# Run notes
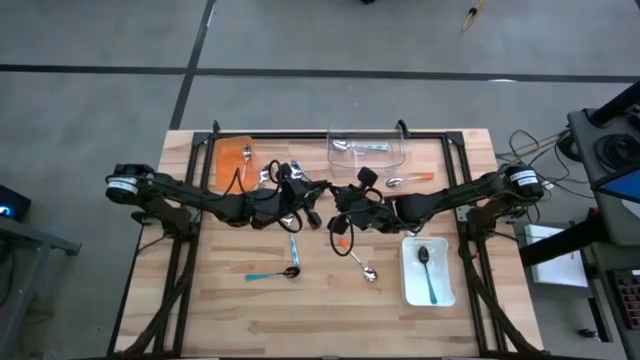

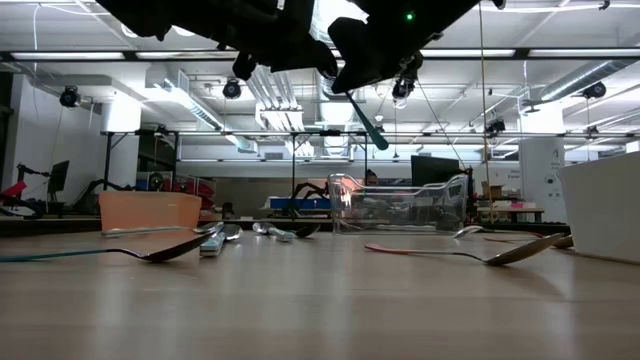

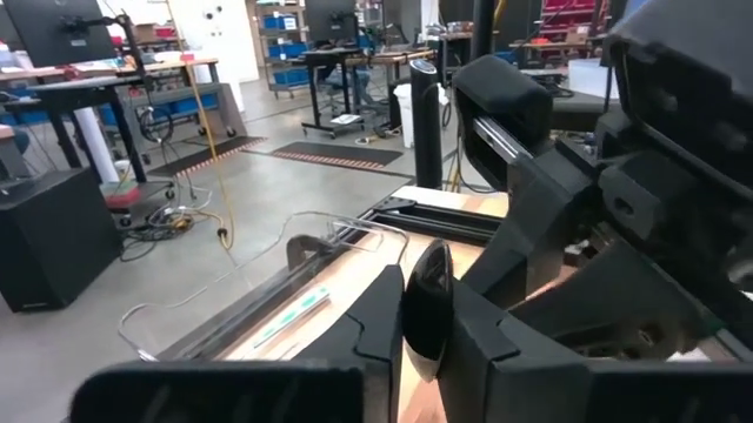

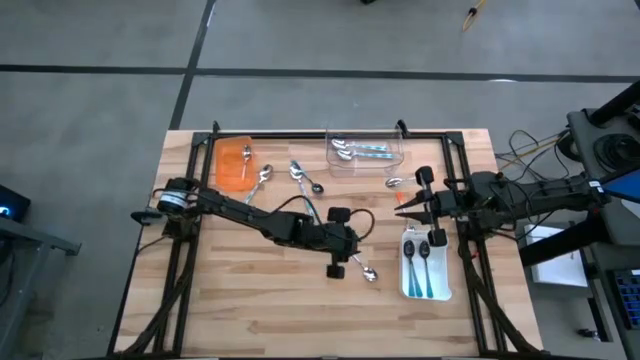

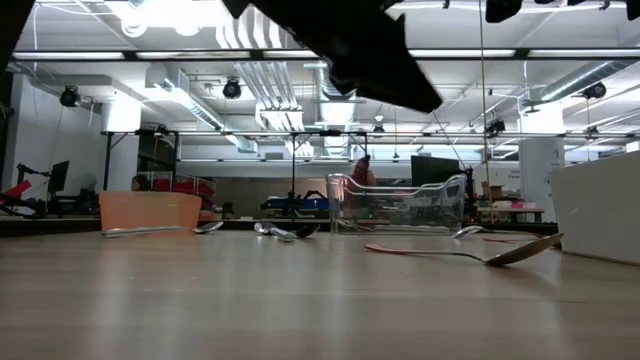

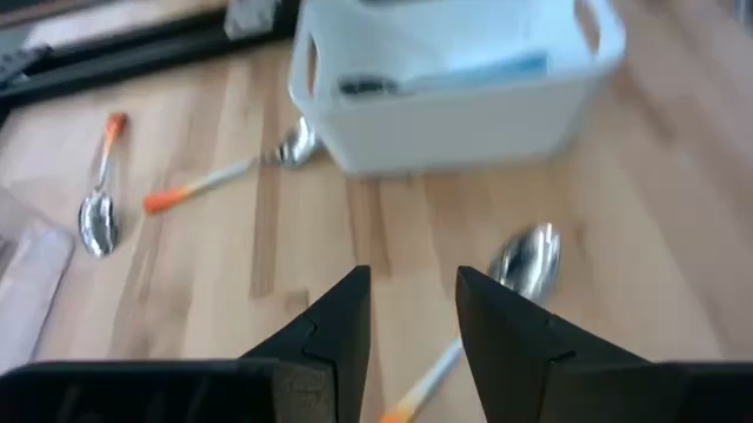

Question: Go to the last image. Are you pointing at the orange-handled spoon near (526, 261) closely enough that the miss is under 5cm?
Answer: no

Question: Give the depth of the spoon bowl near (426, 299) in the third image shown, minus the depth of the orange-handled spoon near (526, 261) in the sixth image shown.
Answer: -12.9cm

